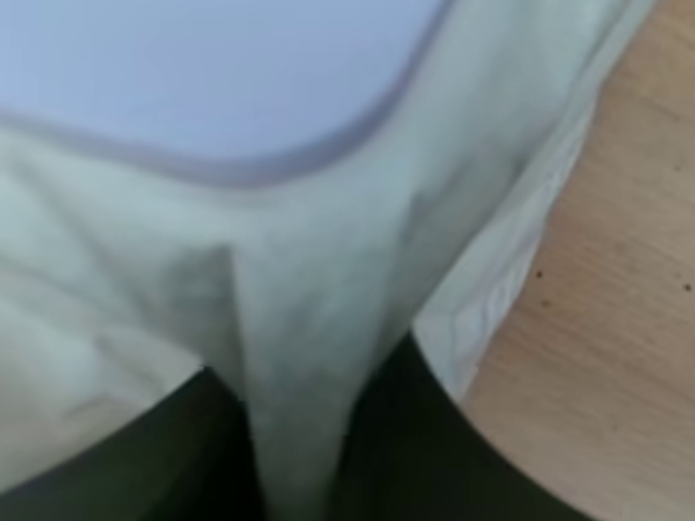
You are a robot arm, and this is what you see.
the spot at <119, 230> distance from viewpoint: 5 inches.
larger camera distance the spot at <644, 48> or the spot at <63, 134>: The spot at <644, 48>.
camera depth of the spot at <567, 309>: 6 inches.
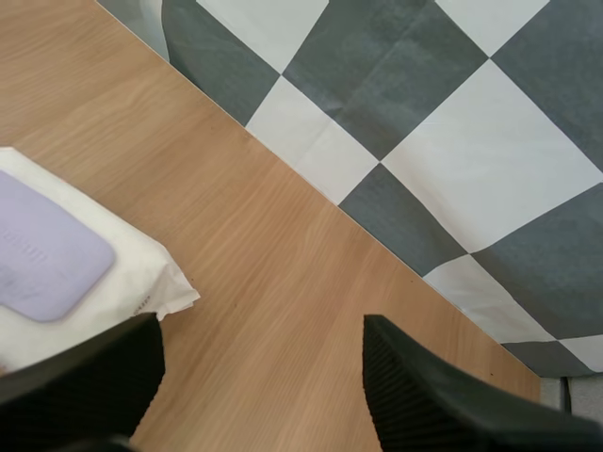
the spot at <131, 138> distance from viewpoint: 15 inches.
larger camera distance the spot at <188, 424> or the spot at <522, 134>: The spot at <522, 134>.
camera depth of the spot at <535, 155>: 14 inches.
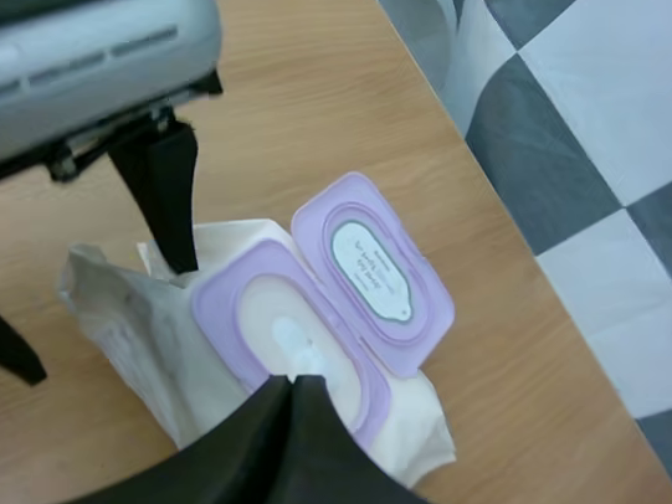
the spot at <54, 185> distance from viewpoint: 12 inches.
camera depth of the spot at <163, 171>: 7 inches.
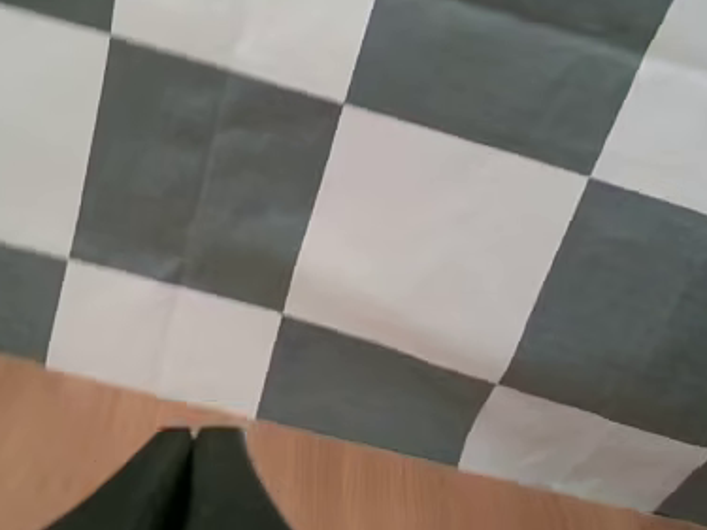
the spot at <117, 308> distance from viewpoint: 20 inches.
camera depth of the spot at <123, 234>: 19 inches.
